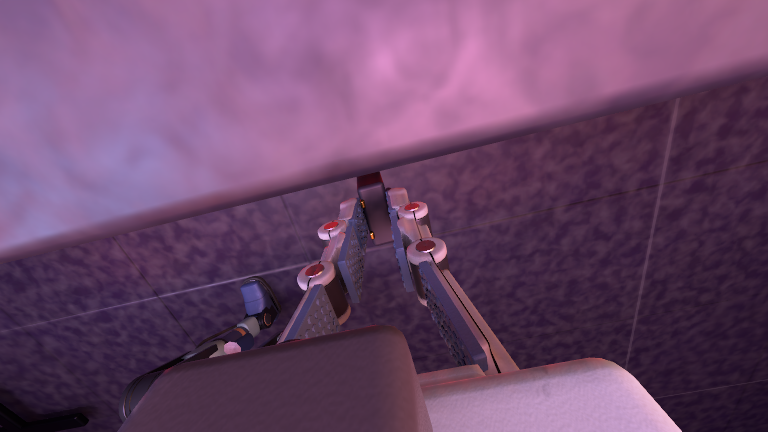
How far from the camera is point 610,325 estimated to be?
1179mm

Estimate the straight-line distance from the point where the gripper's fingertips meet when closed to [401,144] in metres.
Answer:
0.076

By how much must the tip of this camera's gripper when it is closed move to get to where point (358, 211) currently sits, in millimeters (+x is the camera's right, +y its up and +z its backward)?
(-12, 7, -1)

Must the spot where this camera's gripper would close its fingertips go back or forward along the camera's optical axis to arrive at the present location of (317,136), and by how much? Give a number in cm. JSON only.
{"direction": "back", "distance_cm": 7.0}

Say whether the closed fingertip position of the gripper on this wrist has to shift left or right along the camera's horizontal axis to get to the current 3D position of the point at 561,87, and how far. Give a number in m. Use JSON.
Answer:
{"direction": "right", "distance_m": 0.065}

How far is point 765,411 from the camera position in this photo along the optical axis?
4.842 ft

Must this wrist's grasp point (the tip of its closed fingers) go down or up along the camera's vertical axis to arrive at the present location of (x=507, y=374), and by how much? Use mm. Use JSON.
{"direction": "down", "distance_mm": 21}

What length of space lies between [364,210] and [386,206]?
0.015 meters

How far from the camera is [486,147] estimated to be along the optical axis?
84.6 cm

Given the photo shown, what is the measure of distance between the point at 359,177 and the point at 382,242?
4.9cm

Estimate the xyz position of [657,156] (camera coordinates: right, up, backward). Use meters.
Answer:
(0.847, 0.184, -0.871)

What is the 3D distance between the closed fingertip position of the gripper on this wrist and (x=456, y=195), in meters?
0.779

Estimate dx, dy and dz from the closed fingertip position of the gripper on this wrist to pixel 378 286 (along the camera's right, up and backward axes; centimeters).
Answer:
(-1.7, -26.2, -89.0)

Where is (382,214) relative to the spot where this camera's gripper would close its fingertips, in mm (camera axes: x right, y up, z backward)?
(3, 6, -16)

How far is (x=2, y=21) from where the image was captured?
85mm

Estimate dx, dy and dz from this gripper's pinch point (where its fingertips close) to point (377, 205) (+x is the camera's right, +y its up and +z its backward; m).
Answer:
(0.000, 0.011, -0.013)

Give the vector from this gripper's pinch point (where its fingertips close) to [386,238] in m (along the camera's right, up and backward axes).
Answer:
(0.006, -0.011, -0.023)

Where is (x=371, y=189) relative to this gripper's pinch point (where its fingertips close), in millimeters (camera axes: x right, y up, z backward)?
(-4, 22, -8)

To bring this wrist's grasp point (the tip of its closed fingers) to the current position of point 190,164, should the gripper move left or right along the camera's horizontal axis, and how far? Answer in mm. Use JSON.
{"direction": "left", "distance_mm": 68}

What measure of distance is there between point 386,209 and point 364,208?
0.049 feet
